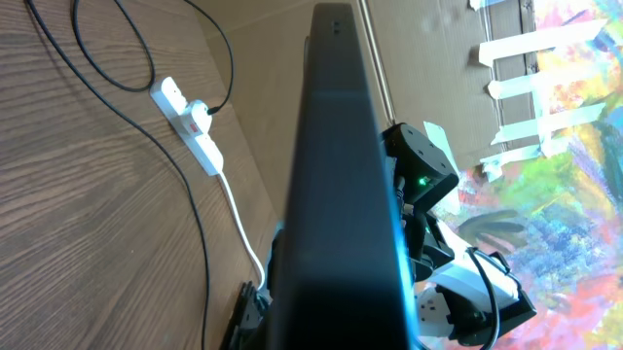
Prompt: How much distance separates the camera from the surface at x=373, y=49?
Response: 88.1 cm

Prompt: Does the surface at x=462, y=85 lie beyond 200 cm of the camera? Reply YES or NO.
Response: NO

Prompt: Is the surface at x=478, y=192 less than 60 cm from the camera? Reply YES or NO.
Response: NO

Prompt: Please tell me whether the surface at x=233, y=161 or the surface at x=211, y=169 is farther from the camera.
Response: the surface at x=233, y=161

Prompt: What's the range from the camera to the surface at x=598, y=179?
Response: 100.4 cm

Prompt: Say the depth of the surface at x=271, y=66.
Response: 89.7 cm

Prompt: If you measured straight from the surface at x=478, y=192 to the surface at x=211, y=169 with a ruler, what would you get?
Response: 84.9 cm

